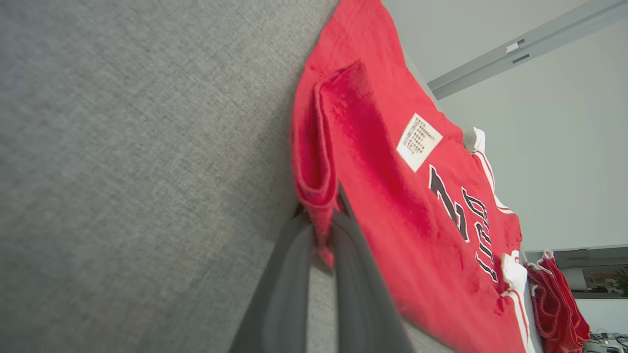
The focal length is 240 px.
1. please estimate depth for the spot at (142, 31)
0.086 m
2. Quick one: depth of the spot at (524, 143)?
0.705 m
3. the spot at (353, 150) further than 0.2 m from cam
Nope
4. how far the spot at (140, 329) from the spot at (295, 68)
0.131 m
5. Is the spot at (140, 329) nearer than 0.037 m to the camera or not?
Nope
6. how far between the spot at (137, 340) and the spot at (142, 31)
0.105 m
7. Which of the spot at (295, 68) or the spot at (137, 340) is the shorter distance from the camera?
The spot at (137, 340)
